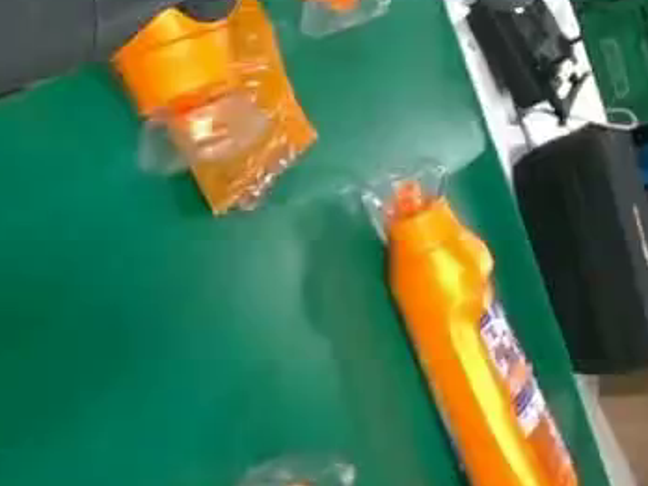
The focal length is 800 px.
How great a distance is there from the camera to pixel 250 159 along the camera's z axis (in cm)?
47.7

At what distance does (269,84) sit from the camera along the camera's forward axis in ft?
1.66

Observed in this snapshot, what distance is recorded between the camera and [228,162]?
1.502ft

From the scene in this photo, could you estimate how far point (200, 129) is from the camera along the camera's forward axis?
430mm

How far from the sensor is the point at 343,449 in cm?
50.7
